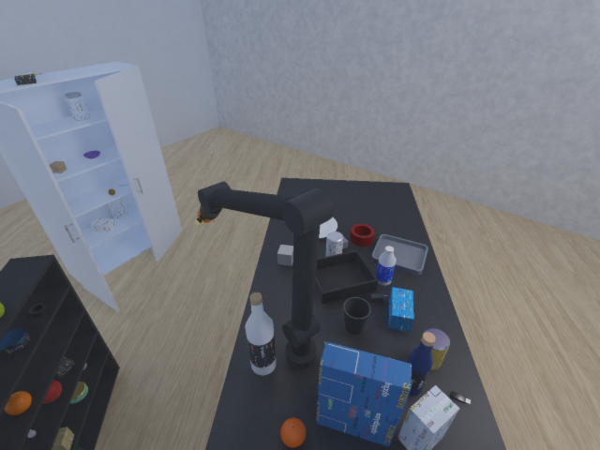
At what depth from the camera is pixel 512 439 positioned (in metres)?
1.49

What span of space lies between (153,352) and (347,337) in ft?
4.17

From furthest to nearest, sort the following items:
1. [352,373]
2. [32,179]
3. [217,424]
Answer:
1. [32,179]
2. [217,424]
3. [352,373]

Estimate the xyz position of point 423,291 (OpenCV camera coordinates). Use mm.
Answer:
(466, 250, 1251)

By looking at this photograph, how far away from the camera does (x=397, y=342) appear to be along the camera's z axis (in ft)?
3.52

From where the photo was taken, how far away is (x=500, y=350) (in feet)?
6.06

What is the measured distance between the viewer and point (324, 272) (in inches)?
52.29

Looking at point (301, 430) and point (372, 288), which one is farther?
point (372, 288)

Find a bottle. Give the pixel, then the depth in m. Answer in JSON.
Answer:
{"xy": [385, 266], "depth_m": 1.220}

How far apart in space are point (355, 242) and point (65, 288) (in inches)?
48.50

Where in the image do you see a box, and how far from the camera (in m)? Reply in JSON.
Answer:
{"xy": [400, 309], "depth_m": 1.092}

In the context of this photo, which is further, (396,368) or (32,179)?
(32,179)

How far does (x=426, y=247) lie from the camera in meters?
1.42

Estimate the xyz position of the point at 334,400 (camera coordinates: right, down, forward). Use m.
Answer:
(0.081, 0.414, 0.780)

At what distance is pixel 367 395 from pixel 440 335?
0.36 meters

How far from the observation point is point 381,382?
2.232 ft

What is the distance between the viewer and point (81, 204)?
2.13 meters

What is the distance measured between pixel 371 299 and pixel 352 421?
458mm

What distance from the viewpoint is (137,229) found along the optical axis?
266.3 centimetres

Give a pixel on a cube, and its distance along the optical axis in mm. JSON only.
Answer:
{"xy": [285, 255], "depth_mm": 1334}
